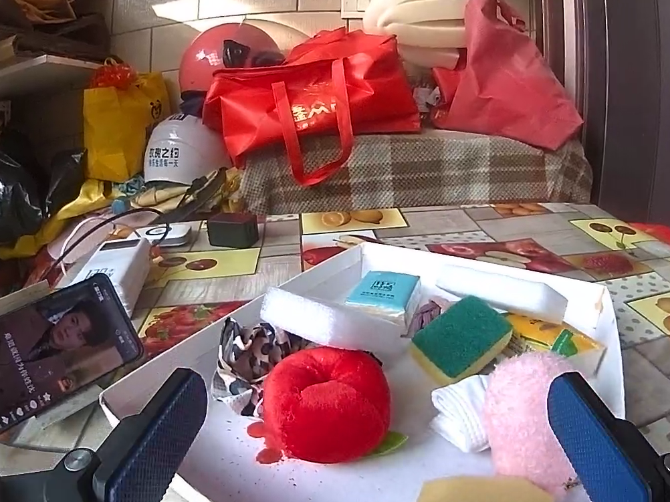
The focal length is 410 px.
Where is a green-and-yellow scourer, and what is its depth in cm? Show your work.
Location: (459, 337)
Opposite edges: (425, 370), (499, 311)
Apparent size = √((499 − 425)² + (370 − 311)²) = 95 px
True size ≈ 6.3 cm
Depth = focal length × true size / apparent size = 410 × 6.3 / 95 = 27.2 cm
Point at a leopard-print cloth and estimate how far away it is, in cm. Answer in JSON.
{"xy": [249, 353], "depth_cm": 22.2}
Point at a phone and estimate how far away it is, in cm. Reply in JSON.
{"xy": [38, 353], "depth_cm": 20.8}
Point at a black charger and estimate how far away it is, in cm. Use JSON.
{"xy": [233, 232], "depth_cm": 53.6}
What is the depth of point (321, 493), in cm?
18.2
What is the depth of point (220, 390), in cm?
23.2
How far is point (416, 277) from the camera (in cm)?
37.2
